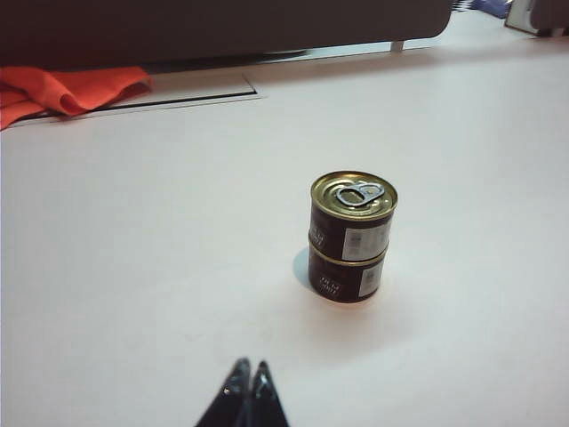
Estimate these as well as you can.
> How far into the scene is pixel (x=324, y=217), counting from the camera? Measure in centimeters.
24.0 centimetres
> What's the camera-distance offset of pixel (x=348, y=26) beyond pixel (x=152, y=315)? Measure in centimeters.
44.4 centimetres
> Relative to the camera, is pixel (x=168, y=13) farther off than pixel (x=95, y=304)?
yes
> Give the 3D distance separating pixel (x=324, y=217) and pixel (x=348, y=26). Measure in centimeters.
58.2 centimetres
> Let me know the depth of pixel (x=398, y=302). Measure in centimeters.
27.7 centimetres
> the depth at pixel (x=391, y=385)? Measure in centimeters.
22.9 centimetres
